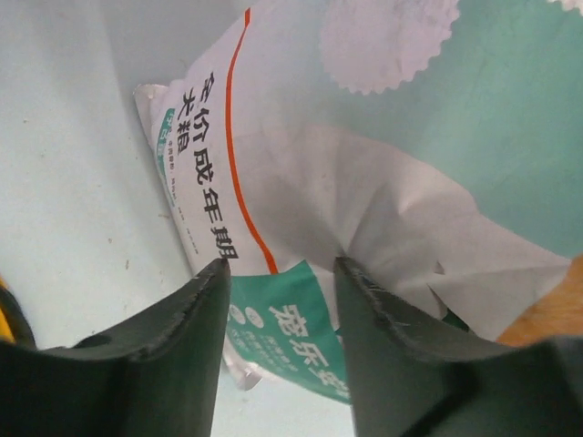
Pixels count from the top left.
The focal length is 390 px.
| viewer distance to the spot at x=181, y=127 | 180 mm. |
| viewer distance to the spot at x=466, y=186 | 101 mm. |
| viewer distance to the spot at x=340, y=371 | 167 mm. |
| viewer distance to the spot at x=393, y=382 | 73 mm. |
| viewer distance to the spot at x=34, y=46 | 209 mm. |
